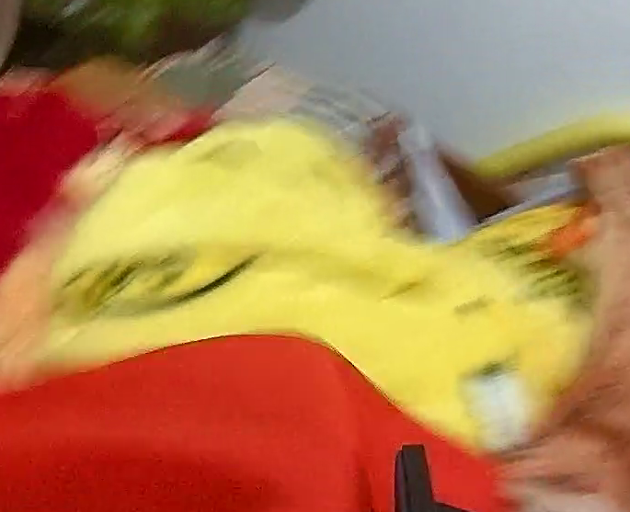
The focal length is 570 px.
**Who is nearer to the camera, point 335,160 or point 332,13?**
Point 335,160.

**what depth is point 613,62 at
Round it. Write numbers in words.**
One hundred four centimetres.

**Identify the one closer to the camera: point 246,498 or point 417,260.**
Point 246,498.

